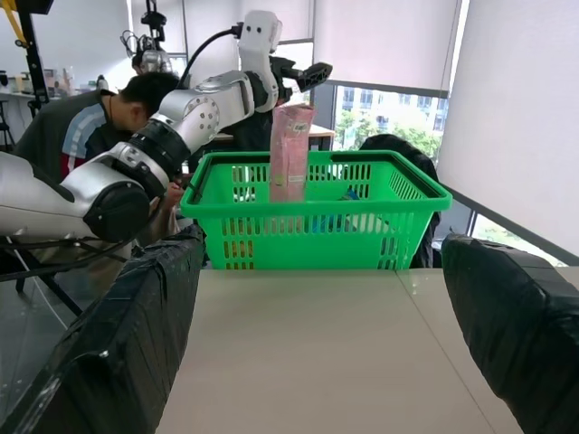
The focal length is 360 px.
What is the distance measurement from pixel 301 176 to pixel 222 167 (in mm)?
238

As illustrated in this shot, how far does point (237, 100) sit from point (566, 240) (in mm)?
791

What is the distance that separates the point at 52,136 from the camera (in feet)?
3.461

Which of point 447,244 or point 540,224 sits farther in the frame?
point 540,224

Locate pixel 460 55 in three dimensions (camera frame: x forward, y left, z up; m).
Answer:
(1.065, -0.538, 0.486)

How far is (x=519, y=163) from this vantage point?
89.2 cm

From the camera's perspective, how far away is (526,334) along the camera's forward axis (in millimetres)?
65

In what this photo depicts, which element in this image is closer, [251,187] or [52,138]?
[251,187]

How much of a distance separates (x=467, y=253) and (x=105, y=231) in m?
0.331

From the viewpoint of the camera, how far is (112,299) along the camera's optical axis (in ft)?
0.204

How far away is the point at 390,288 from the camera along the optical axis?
533mm

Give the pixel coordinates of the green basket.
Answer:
(317, 217)

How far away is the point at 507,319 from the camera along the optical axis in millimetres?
70

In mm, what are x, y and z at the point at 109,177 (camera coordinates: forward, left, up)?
(341, 167, 37)

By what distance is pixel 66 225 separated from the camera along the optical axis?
31.8 cm

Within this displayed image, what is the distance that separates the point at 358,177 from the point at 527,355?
73.3cm

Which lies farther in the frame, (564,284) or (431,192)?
(431,192)

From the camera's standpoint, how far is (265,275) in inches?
21.63
